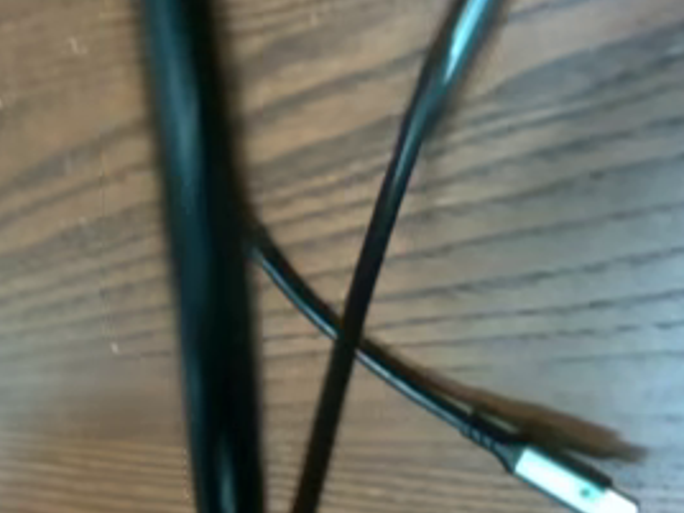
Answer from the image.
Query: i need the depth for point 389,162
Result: 19.1cm
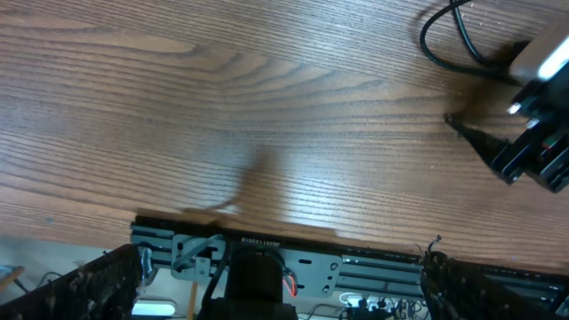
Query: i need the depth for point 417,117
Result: 30.3cm
